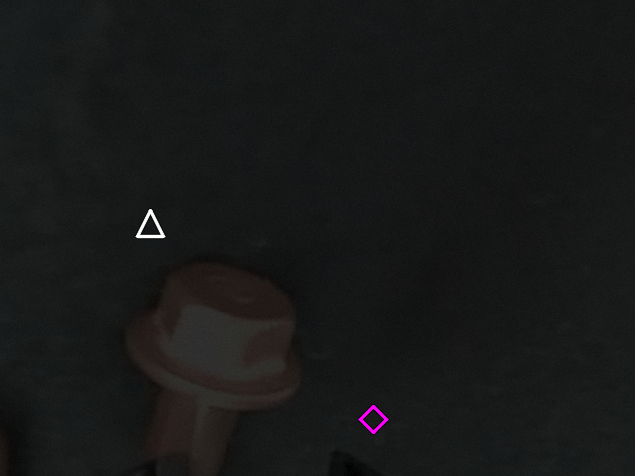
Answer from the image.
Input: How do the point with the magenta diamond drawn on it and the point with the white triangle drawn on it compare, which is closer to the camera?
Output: the point with the white triangle drawn on it
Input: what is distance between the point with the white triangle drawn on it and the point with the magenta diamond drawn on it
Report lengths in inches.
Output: 2.1 inches
